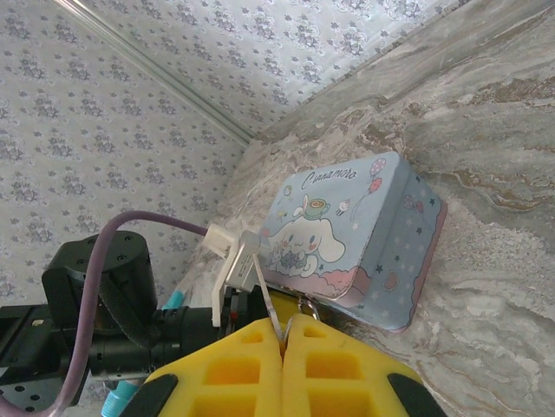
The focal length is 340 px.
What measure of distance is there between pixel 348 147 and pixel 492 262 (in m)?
0.286

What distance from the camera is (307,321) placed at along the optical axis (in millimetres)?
88

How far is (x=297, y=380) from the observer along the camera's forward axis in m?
0.062

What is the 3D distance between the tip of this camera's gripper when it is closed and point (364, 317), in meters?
0.182

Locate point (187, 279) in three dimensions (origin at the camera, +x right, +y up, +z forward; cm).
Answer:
(-19.6, -15.2, 72.5)

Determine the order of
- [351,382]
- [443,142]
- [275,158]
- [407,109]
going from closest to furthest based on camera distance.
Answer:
[351,382], [443,142], [407,109], [275,158]

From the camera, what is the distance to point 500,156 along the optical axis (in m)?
0.282

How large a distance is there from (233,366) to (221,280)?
18.2cm

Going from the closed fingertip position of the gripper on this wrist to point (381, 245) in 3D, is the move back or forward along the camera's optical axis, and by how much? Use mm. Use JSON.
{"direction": "forward", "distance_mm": 156}

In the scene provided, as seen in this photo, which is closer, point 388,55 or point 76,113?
point 388,55

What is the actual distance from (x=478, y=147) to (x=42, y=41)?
86.7cm

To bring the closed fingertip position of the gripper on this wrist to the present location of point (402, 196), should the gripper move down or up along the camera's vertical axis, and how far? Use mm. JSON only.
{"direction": "up", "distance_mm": 44}

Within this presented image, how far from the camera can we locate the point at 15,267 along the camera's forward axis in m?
0.644

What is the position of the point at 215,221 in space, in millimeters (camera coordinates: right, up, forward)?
(-148, -32, 787)

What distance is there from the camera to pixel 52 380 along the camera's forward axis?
0.222m

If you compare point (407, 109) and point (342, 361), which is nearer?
point (342, 361)

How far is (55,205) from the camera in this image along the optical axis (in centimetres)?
69.6

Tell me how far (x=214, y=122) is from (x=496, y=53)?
2.305 ft

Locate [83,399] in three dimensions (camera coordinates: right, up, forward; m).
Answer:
(-0.389, -0.380, 0.667)

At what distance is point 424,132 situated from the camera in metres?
0.377

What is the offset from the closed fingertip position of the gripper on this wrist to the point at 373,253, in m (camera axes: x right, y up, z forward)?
(0.067, 0.003, 0.151)

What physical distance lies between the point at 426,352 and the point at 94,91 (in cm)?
83.3

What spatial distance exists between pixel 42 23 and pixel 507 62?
88.1cm

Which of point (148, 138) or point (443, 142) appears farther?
point (148, 138)

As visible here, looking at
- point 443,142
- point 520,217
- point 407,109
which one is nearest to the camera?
point 520,217

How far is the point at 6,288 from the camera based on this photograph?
632 millimetres

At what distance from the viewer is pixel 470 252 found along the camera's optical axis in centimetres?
25.8
